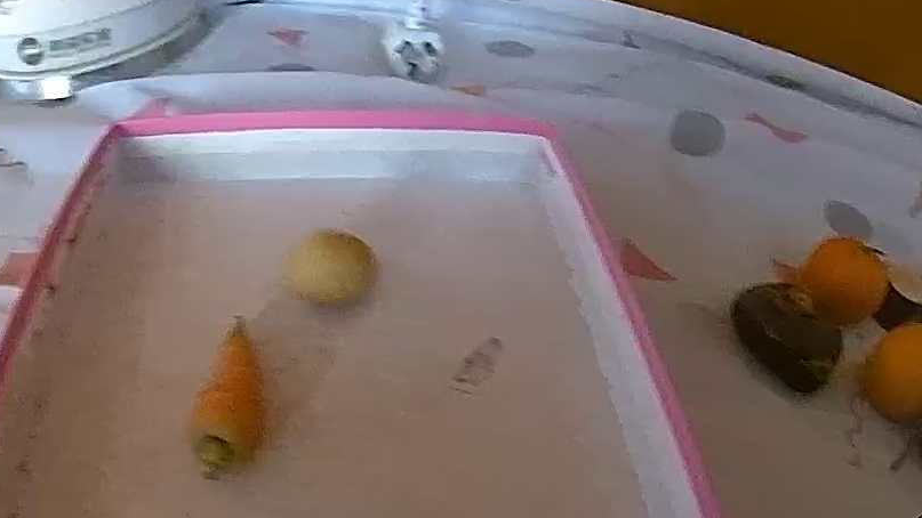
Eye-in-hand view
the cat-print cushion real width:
No cat-print cushion in this image
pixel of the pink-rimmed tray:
column 561, row 331
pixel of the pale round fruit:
column 330, row 266
